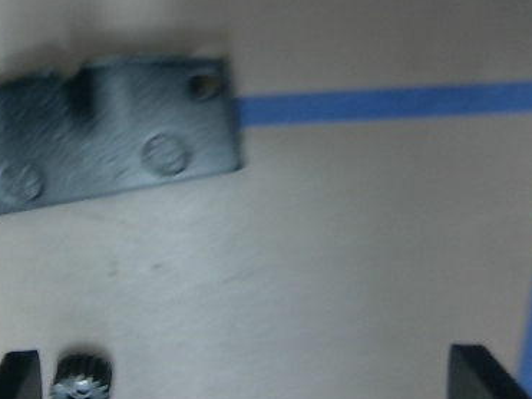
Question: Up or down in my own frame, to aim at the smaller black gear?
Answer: down

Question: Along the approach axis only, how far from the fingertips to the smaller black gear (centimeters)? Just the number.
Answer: 9.7

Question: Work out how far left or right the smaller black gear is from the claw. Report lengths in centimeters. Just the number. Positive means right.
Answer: -5.6

